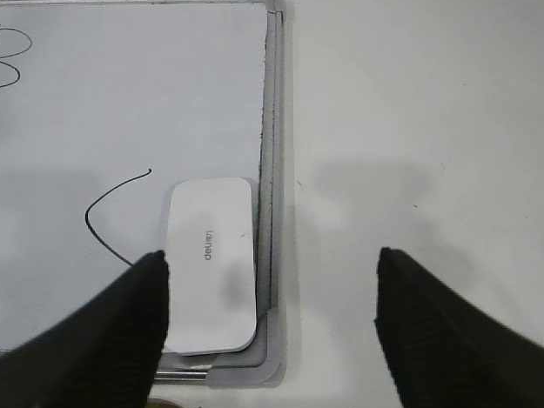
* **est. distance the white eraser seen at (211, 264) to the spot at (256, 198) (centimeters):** 8
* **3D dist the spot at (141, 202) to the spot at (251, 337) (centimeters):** 15
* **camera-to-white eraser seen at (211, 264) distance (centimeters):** 28
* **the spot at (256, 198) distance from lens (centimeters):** 34
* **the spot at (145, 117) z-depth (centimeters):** 40
